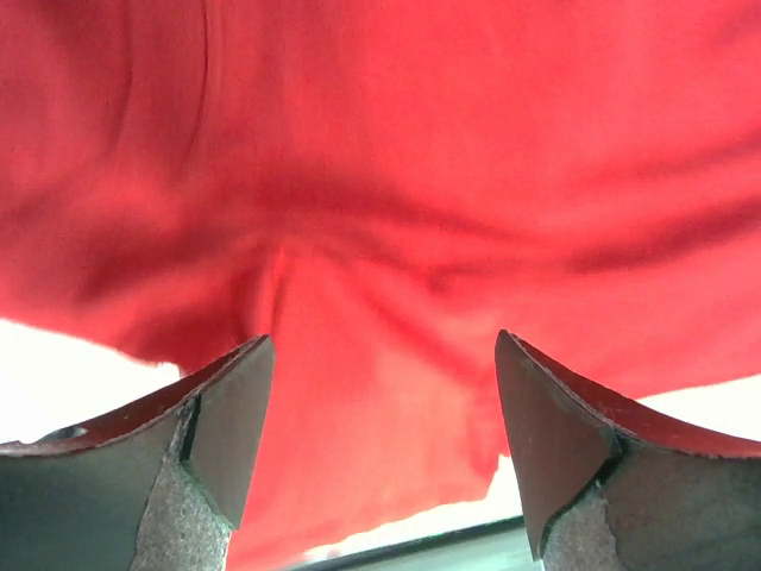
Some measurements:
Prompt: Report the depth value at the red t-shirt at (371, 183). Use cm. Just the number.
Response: 17.0

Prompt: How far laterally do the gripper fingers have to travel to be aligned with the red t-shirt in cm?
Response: left by 0.4

